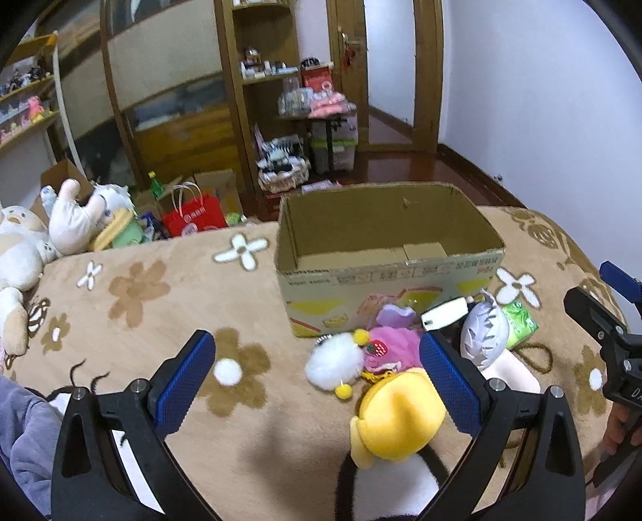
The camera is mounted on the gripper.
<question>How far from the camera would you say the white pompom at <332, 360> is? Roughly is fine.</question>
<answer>0.21 meters</answer>
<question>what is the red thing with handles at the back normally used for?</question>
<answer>carrying shopping or gifts</answer>
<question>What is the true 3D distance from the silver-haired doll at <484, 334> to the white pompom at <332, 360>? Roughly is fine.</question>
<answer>0.14 meters</answer>
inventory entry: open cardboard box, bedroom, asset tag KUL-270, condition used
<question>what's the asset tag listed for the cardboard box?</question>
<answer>KUL-270</answer>
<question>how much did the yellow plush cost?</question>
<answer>can't tell from the photo</answer>
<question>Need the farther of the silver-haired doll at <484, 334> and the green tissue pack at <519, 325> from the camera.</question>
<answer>the green tissue pack</answer>
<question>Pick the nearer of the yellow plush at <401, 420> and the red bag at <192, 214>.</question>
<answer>the yellow plush</answer>
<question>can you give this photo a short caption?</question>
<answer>an open cardboard box and a pile of small plush toys sit on a flowered beige blanket.</answer>
